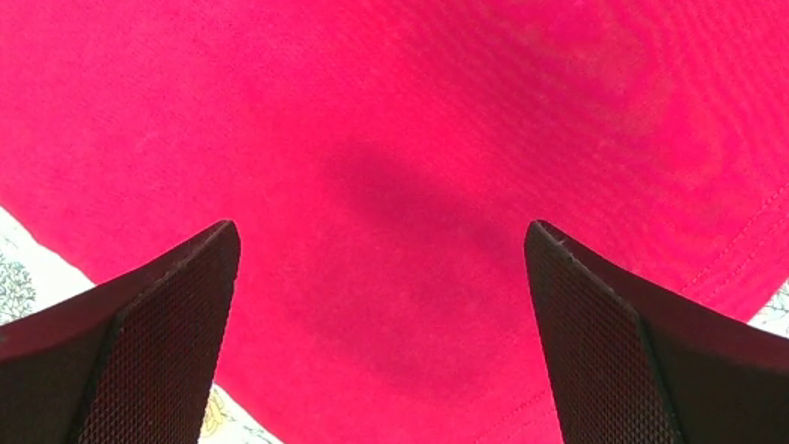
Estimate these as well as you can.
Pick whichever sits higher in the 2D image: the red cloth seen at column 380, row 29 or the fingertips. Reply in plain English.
In the 2D image, the red cloth seen at column 380, row 29 appears higher than the fingertips.
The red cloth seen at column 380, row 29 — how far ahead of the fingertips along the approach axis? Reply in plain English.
The approach depth from the fingertips to the red cloth seen at column 380, row 29 is about 3.1 in.
